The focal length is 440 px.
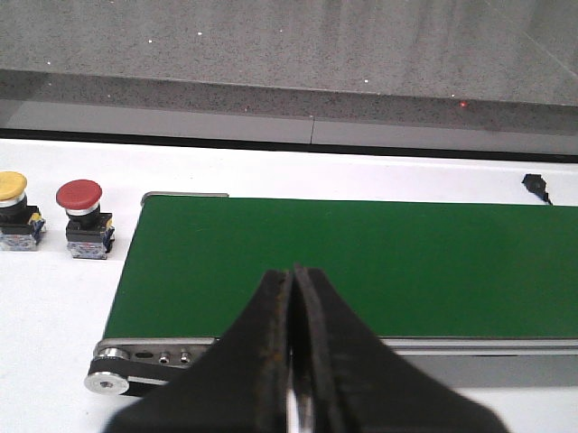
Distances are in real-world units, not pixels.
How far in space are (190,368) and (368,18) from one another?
789 mm

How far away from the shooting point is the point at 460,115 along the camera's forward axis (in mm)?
577

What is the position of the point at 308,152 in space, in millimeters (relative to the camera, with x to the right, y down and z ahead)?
(26, -61, 612)

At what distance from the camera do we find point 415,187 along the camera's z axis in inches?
22.50

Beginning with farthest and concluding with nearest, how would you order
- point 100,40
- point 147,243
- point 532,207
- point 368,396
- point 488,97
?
1. point 100,40
2. point 488,97
3. point 532,207
4. point 147,243
5. point 368,396

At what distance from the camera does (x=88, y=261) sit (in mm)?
440

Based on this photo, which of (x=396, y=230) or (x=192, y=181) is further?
(x=192, y=181)

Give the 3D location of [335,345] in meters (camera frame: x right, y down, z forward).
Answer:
(0.008, 0.026, 0.078)

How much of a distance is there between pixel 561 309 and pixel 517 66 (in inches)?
16.95

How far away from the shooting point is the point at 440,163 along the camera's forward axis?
615mm

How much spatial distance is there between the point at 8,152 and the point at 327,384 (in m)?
0.615

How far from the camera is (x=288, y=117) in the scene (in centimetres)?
58.0

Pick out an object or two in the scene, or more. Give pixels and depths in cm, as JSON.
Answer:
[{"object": "red button", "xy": [82, 217], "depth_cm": 40.6}, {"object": "yellow button", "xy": [13, 210], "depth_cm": 41.1}]

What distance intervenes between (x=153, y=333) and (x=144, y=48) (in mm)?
424

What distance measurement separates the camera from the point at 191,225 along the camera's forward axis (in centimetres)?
39.1

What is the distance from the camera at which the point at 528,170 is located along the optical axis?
61.8cm

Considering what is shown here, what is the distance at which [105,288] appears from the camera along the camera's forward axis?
1.368ft

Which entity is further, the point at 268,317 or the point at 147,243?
the point at 147,243
